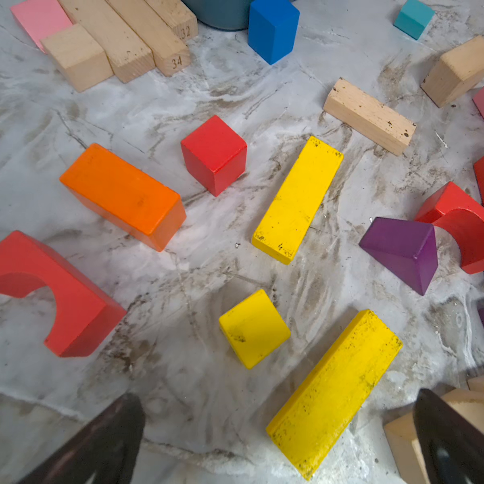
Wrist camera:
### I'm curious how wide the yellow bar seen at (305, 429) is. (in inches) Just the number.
1.2

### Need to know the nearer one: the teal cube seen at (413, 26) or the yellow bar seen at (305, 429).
yellow bar

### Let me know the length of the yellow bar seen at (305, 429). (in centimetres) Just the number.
8.6

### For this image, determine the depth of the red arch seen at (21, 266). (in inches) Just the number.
5.0

